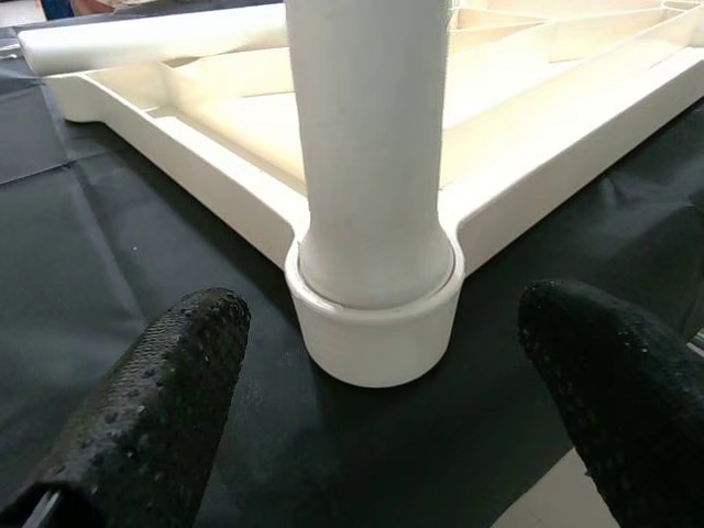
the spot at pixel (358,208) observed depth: 0.111 metres
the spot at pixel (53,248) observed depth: 0.232 metres
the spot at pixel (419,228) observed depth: 0.119 metres
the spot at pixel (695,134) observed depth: 0.288 metres
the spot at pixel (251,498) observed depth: 0.135 metres
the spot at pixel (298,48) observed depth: 0.096 metres
